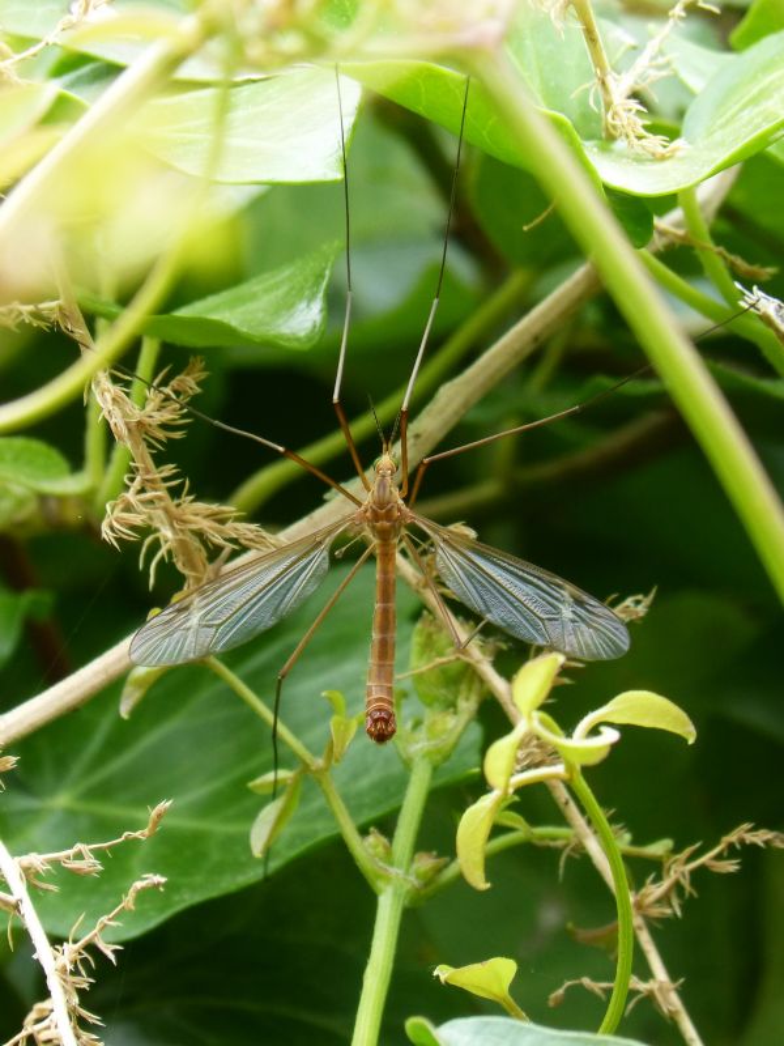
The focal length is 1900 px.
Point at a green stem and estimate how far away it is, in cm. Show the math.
Position in the image: (390, 403)
Edges: (241, 510), (528, 283)
Size in the image = √((528 - 241)² + (510 - 283)²) = 366 px
Physical size ≈ 3.3 cm
Distance from the camera = focal length · physical size / size in the image = 1900 · 3.3 / 366 = 17.1 cm
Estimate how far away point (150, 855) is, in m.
0.141
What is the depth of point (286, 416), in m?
0.199
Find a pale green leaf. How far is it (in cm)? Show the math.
Position in the image: (250, 309)
Edges: (85, 306), (326, 293)
Size in the image = √((326 - 85)² + (306 - 293)²) = 241 px
Physical size ≈ 1.7 cm
Distance from the camera = focal length · physical size / size in the image = 1900 · 1.7 / 241 = 13.4 cm
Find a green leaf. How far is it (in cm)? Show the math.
Position in the image: (448, 107)
Edges: (344, 63), (595, 173)
Size in the image = √((595 - 344)² + (173 - 63)²) = 274 px
Physical size ≈ 1.8 cm
Distance from the camera = focal length · physical size / size in the image = 1900 · 1.8 / 274 = 12.5 cm
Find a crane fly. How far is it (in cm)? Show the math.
Position in the image: (382, 532)
Edges: (131, 642), (606, 606)
Size in the image = √((606 - 131)² + (642 - 606)²) = 476 px
Physical size ≈ 3.5 cm
Distance from the camera = focal length · physical size / size in the image = 1900 · 3.5 / 476 = 14.0 cm
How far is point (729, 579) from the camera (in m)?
0.202
